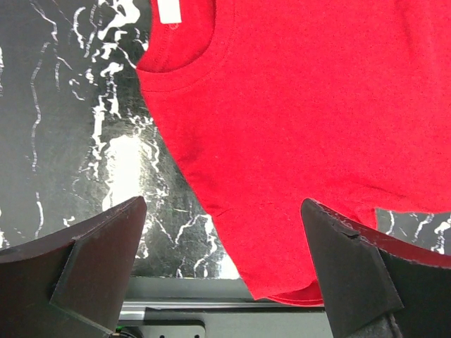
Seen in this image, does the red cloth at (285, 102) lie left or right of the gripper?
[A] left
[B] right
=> B
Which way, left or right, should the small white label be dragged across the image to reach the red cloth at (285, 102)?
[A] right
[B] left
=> A
